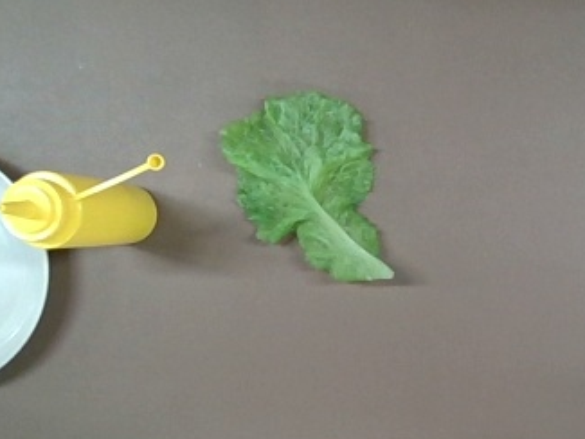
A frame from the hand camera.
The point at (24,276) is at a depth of 595 mm.
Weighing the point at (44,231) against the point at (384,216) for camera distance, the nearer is the point at (44,231).
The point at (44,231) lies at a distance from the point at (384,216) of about 250 mm.
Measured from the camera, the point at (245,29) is 577 mm away.
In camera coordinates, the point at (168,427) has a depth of 585 mm.
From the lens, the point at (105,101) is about 594 mm away.
